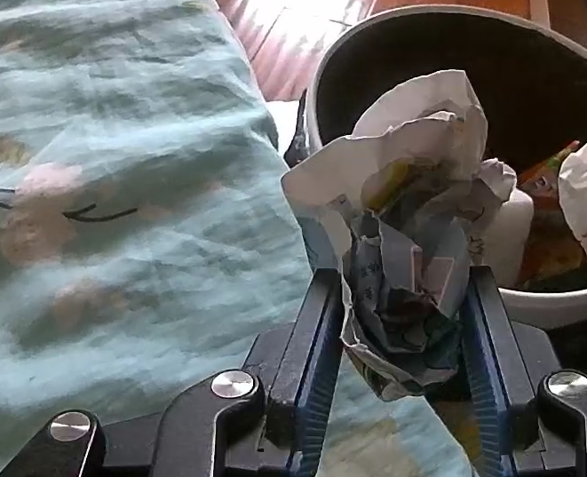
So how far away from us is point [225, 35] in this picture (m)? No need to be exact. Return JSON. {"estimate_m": 0.25}
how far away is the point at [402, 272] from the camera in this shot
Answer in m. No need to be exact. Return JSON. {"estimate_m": 0.11}
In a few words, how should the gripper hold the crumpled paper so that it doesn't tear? Gently, with a light squeeze.
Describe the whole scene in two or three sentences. A black two-jawed gripper holds a crumpled piece of printed paper in front of a round bin with a pale rim and a dark inside. The bin already has some items in it. On the left is a pale blue-green fabric with a printed pattern, and a reddish-brown floor shows at the top.
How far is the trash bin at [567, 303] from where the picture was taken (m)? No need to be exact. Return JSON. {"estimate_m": 0.20}
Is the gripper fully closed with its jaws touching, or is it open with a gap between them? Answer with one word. Open
